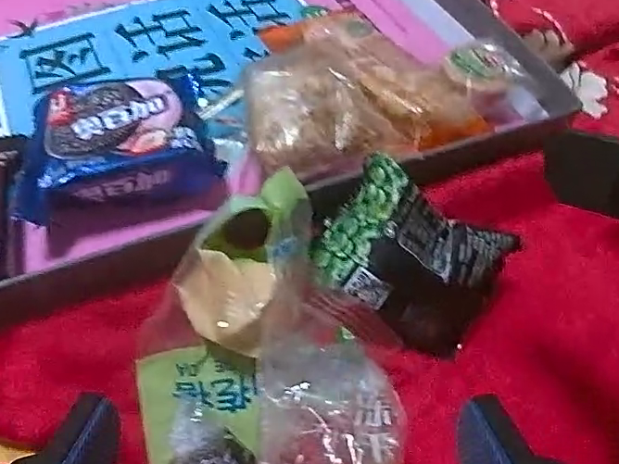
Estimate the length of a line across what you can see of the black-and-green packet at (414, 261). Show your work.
Physical size: about 5.9 cm
Edges: (337, 211), (483, 306)
Size in the image = sqrt((483 - 337)^2 + (306 - 211)^2) = 174 px
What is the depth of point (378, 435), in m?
0.137
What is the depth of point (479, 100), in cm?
23.6
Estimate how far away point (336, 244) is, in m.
0.179
